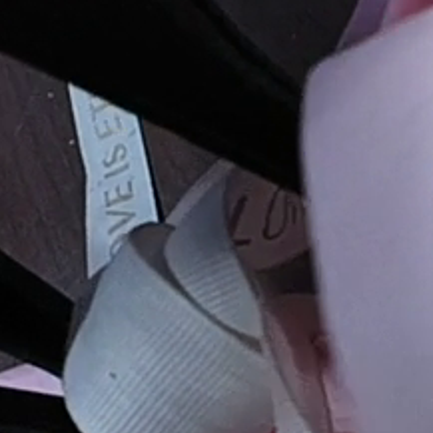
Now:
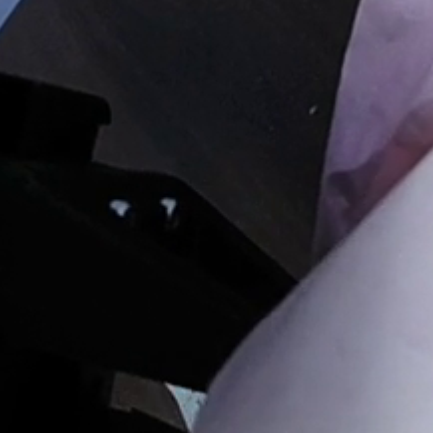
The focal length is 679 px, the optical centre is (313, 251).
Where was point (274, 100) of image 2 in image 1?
out of view
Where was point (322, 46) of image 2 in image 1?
out of view
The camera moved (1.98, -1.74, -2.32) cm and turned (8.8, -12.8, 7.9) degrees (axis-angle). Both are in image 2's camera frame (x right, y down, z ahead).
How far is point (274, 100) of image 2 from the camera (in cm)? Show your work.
Match in image 1: out of view, so can't triangulate
Depth by eye ≈ 28.3 cm
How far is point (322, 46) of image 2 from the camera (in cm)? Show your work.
Match in image 1: out of view, so can't triangulate
Depth by eye ≈ 27.6 cm
